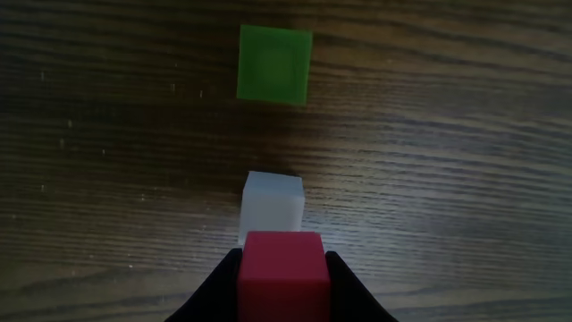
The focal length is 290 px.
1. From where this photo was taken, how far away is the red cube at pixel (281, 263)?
Roughly 3.3 in.
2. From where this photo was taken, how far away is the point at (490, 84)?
Roughly 5.2 in.
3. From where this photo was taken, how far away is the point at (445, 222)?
Roughly 5.9 in.
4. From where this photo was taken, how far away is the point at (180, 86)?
Roughly 5.2 in.
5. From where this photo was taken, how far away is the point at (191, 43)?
Roughly 5.0 in.
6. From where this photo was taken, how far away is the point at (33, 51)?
Roughly 5.0 in.
